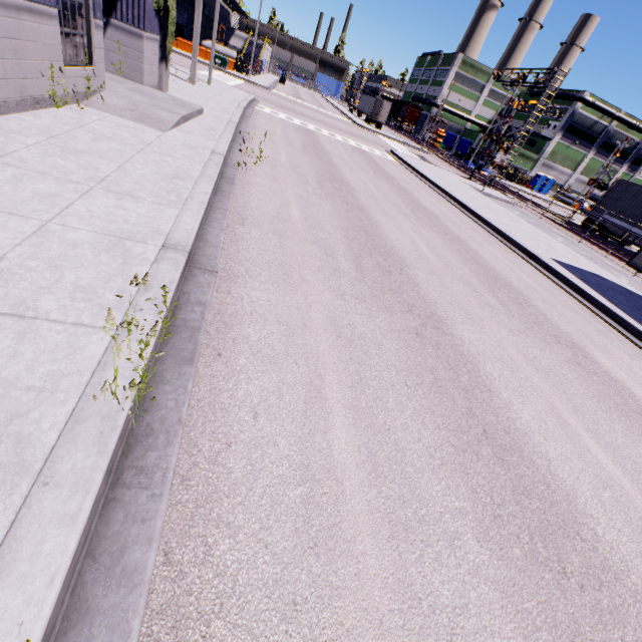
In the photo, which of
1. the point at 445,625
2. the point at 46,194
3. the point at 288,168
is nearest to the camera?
the point at 445,625

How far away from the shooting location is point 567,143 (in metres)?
55.6

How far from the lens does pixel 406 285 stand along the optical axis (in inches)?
259

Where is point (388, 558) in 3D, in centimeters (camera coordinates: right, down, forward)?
(51, 180, 244)

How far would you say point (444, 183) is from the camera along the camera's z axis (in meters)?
20.7

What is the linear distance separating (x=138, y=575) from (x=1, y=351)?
6.31ft

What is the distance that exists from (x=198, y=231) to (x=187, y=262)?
977mm

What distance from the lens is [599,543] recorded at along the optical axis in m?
3.19

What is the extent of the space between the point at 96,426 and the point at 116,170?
525cm

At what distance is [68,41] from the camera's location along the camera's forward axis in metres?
7.33

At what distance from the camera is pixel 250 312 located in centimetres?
421

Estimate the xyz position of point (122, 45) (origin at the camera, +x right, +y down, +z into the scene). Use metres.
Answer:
(-6.59, -9.16, 10.68)

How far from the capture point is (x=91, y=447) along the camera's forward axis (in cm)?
210

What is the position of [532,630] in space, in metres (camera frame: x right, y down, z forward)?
(1.57, 2.30, 2.38)

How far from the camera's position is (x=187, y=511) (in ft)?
7.38

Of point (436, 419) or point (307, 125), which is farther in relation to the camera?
point (307, 125)

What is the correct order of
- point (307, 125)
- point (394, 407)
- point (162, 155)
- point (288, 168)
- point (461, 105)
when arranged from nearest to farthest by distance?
1. point (394, 407)
2. point (162, 155)
3. point (288, 168)
4. point (307, 125)
5. point (461, 105)

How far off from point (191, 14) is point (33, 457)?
192 feet

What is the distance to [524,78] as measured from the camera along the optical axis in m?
26.2

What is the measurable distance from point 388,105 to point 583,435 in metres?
56.6

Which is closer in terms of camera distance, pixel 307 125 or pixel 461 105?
pixel 307 125

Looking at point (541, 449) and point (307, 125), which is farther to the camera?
point (307, 125)

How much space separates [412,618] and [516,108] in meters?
53.6
